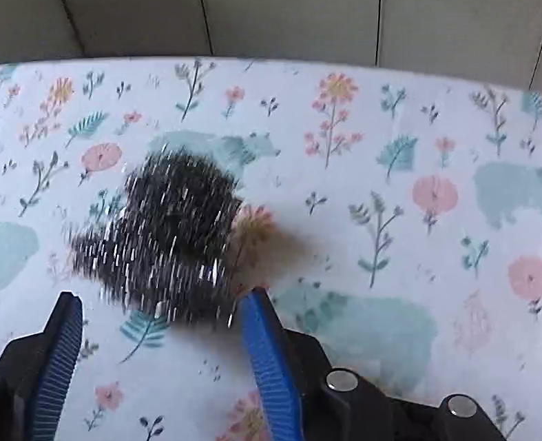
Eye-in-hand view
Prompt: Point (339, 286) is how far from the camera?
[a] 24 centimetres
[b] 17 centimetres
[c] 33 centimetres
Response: b

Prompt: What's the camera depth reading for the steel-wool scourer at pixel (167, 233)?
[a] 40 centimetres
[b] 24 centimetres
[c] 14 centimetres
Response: c

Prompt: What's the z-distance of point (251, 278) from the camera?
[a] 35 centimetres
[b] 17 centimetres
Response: b

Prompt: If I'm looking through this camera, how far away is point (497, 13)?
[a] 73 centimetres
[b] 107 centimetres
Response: a

